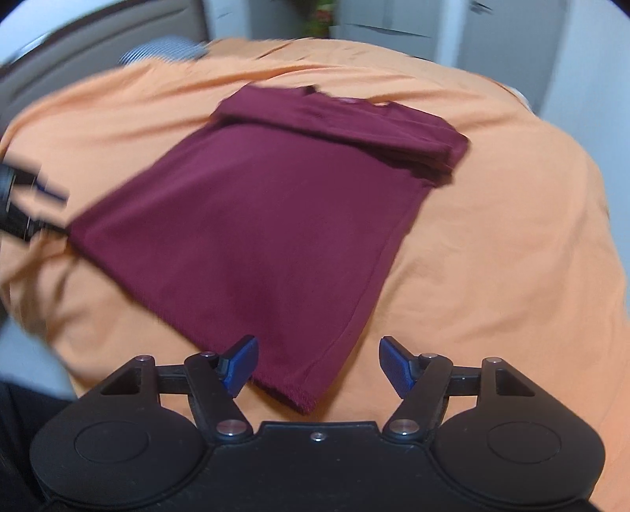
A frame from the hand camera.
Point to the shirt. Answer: x=256, y=221
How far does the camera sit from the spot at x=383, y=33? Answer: Somewhere near 2044 mm.
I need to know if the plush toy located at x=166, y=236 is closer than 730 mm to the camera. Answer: I can't tell, because I don't see any plush toy.
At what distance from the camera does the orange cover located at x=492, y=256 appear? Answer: Looks like 320 mm.
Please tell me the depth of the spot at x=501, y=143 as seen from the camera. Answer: Somewhere near 471 mm.
